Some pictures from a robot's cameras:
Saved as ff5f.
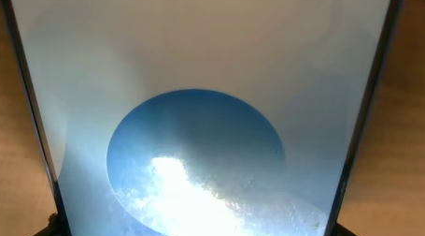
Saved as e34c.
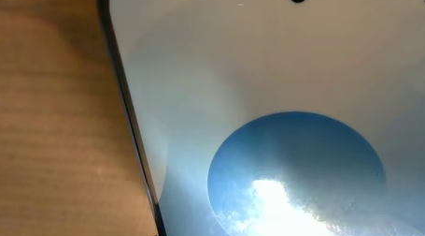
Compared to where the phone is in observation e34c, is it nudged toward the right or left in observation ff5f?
left
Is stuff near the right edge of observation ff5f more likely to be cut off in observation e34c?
yes
